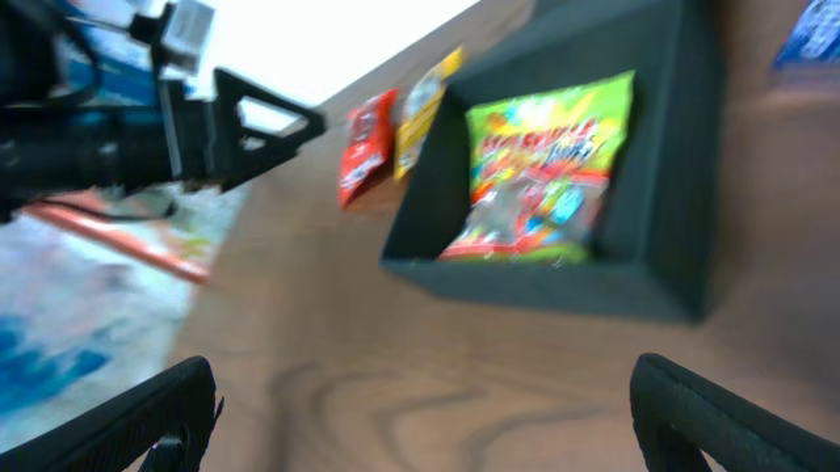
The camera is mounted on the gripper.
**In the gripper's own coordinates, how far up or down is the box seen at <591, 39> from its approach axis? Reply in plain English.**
The up/down move of the end effector in its own frame that lines it up with the box seen at <591, 39> is 2.8 in up.

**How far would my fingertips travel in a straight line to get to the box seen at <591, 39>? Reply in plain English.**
Straight-line range from the fingertips to the box seen at <591, 39>: 11.3 in.

